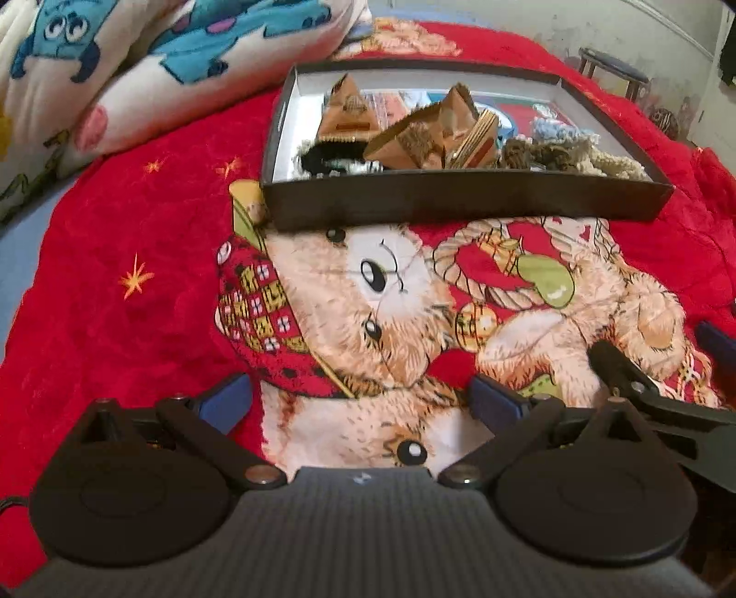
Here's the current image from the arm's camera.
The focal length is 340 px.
Of the point at (347, 156) and the point at (179, 263), the more remote from the camera is the point at (347, 156).
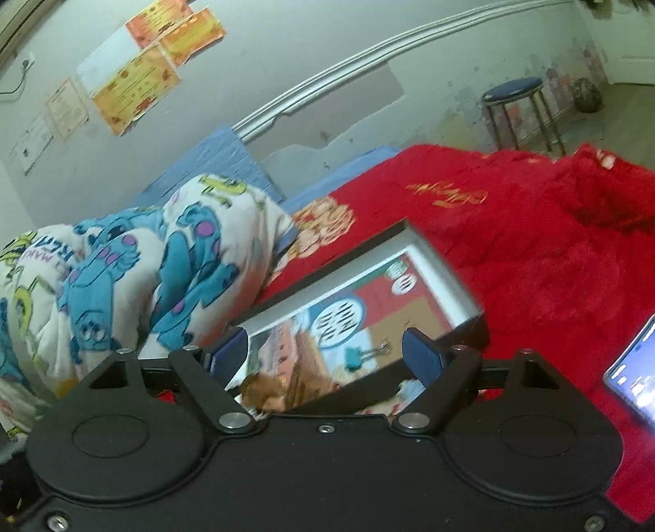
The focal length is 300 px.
Of the point at (219, 100) and the point at (556, 281), the more remote from the camera is the point at (219, 100).
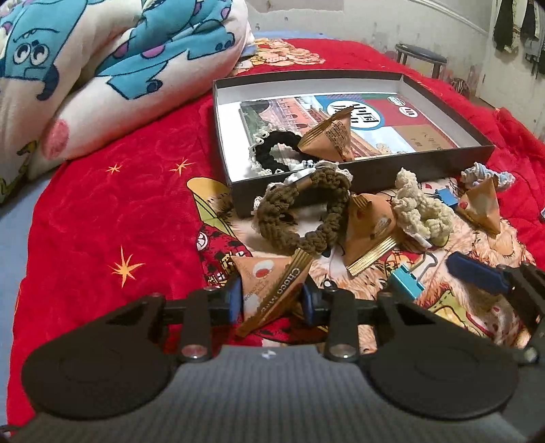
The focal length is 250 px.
Of the point at (470, 222) and the point at (119, 380), the more remote from the camera is the point at (470, 222).
